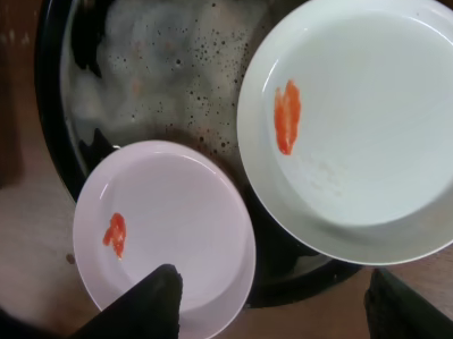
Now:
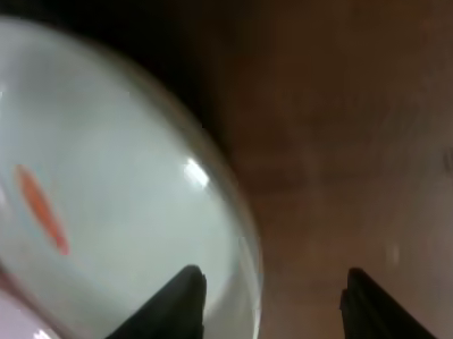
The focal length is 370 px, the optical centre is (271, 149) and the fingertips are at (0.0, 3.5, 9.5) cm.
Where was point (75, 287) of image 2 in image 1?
[279, 182]
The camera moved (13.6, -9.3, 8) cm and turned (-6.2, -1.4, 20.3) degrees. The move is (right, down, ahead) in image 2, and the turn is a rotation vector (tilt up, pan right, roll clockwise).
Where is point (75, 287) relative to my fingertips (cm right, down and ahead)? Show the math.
Same point in image 1: (279, 182)
Lens distortion: small
Corrected for the turn = (279, 182) rotated by (6.2, 1.4, -20.3) degrees = (292, 136)
Parallax in x = 292 - 75 = 217 px
Pixels from centre = 292 - 271 = 21 px
Depth = (focal length * move right - pixels from centre * move ahead) / parallax = (370 * 13.6 - 21 * 8) / 217 = (5032 - 168) / 217 = 4864 / 217 = 22.4 cm
Right of the camera: about -12.0 cm
Down from the camera: about 8.5 cm
From the fingertips = (right, down, depth) - fingertips = (-12.0, 8.5, 22.4) - (0.0, 3.5, 9.5) = (-12.0, 5.0, 12.9) cm
Between the fingers? no
